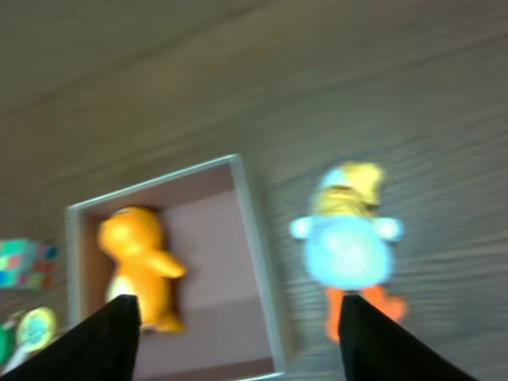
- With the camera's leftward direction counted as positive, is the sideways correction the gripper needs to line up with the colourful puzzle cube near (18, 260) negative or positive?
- positive
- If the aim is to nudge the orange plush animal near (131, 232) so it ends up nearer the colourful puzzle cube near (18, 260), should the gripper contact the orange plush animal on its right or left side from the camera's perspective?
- right
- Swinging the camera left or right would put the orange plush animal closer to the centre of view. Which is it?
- left
